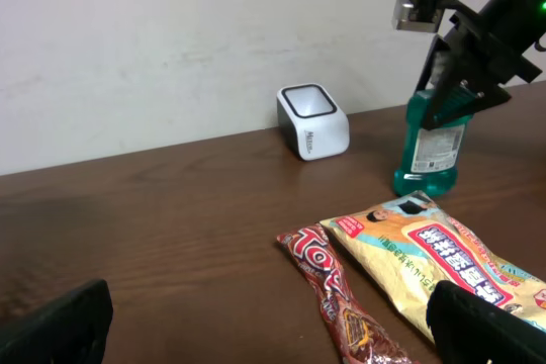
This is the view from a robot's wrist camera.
does the packet located at (417,249) fall within 55 centimetres of gripper tips Yes
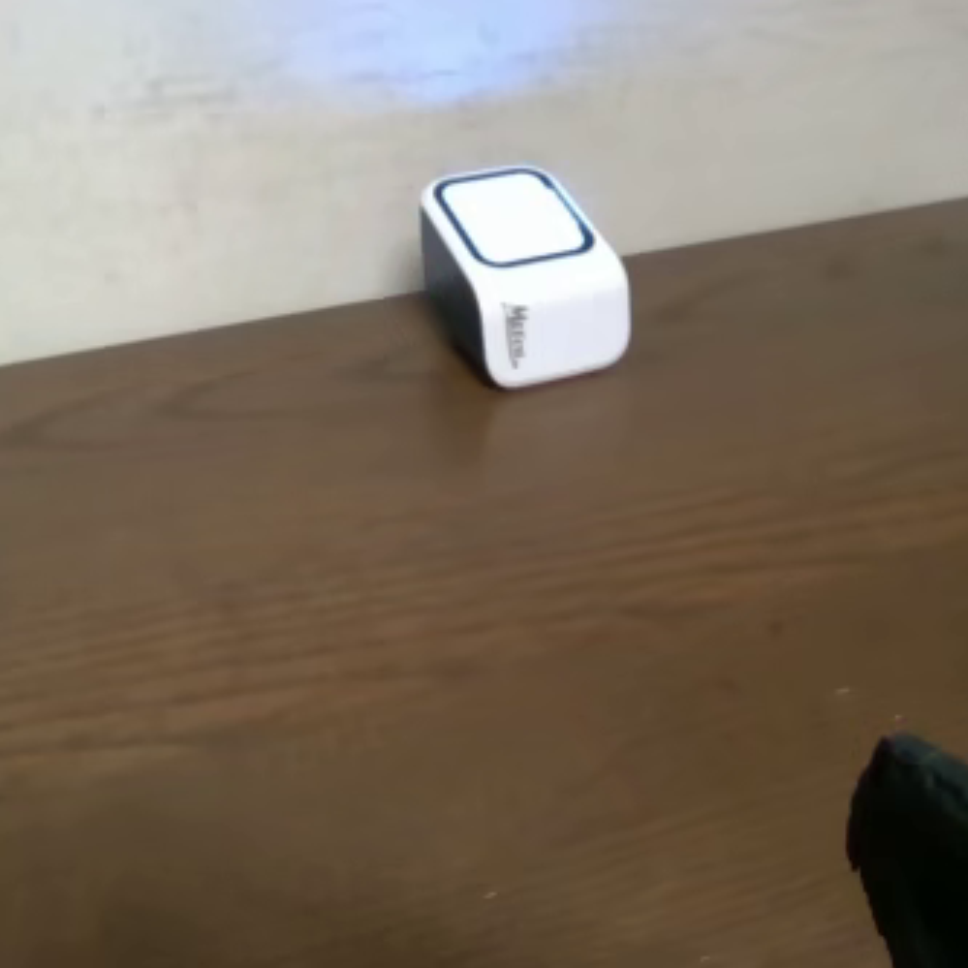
does the white barcode scanner located at (521,271) fall within 70 centimetres of gripper tips Yes
